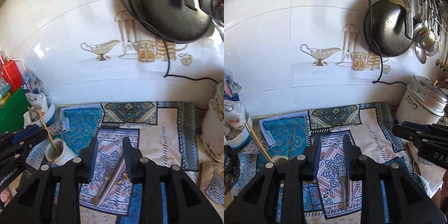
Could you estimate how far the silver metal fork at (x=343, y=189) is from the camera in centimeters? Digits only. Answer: 27.4
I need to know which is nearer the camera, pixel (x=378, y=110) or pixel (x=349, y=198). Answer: pixel (x=349, y=198)
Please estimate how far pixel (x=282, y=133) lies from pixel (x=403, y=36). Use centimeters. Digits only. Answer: 60.5
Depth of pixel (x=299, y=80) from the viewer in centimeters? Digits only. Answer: 35.7
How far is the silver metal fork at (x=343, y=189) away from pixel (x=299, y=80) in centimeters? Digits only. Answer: 40.7
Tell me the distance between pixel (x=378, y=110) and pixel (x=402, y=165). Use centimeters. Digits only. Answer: 30.0
